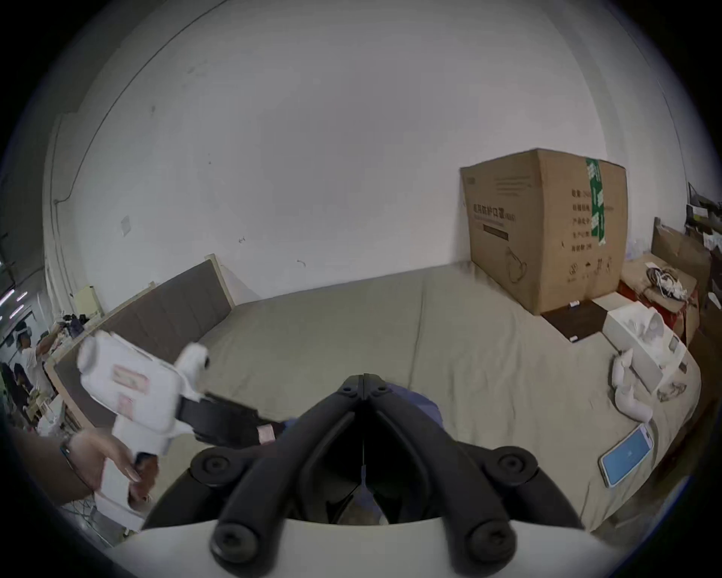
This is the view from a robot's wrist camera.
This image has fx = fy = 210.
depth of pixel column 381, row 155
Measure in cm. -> Approx. 90.1 centimetres.
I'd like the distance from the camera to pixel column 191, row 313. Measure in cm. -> Approx. 90.6 centimetres.
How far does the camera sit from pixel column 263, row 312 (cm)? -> Approx. 105.6 centimetres.
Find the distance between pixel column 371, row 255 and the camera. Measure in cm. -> Approx. 110.8 centimetres.
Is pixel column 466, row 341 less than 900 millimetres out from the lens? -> Yes.
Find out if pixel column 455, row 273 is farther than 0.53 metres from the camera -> Yes.
